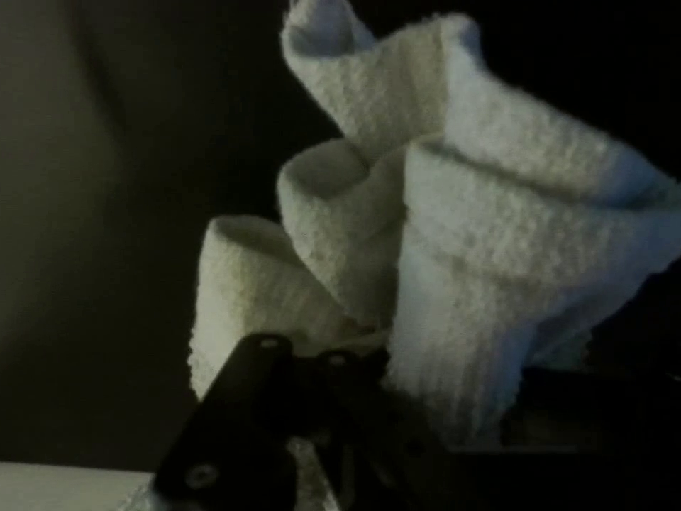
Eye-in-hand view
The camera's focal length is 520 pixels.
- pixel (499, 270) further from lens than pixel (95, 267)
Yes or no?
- no
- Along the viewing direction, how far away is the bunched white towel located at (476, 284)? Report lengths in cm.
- 11.2 cm
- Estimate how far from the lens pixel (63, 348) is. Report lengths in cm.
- 20.6 cm
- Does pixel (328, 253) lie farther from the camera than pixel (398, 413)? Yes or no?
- yes
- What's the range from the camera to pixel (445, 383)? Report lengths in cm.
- 11.7 cm
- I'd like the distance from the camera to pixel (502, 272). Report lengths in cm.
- 11.0 cm
